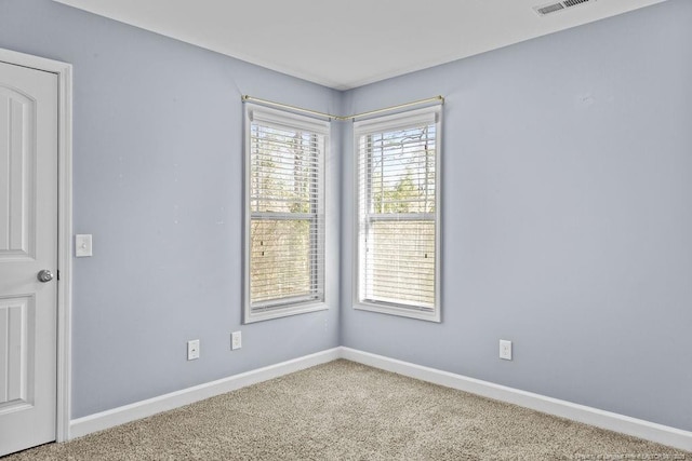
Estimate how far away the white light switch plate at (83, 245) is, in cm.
275.8
